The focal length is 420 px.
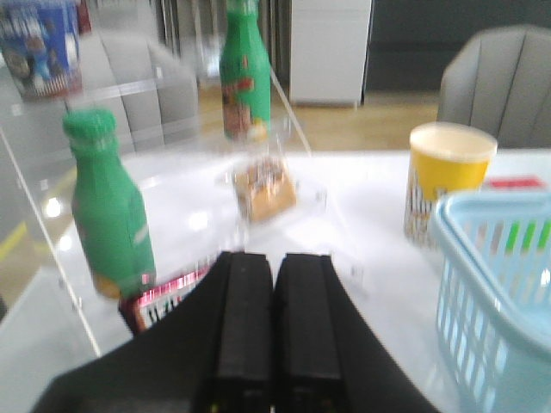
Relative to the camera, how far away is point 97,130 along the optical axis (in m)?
0.36

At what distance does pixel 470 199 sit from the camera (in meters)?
0.47

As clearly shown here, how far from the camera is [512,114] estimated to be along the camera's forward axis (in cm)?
151.5

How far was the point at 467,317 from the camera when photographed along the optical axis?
0.42m

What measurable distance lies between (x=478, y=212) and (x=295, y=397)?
45.8 centimetres

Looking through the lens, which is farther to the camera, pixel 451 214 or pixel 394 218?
pixel 394 218

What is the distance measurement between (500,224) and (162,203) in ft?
1.88

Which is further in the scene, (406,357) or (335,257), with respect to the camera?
(335,257)

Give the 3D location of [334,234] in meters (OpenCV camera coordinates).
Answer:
(0.099, 0.080, 0.716)

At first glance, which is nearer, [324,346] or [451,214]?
[324,346]

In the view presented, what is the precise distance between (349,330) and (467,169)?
56.2 centimetres

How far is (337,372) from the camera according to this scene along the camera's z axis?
7.2 cm

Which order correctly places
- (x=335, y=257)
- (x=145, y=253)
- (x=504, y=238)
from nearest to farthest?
(x=145, y=253) < (x=504, y=238) < (x=335, y=257)

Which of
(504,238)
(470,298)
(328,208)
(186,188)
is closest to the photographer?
(470,298)

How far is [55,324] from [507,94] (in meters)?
1.56

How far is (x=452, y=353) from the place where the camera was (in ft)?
1.56

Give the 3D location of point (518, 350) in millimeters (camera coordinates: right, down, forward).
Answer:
(176, 118, 309)

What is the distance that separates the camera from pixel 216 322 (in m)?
0.08

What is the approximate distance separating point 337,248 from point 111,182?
0.40m

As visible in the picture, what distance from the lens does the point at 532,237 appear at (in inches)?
19.36

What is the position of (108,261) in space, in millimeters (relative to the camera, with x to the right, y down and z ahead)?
(-165, 72, 417)

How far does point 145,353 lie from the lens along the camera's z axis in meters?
0.07

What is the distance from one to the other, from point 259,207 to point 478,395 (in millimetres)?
307
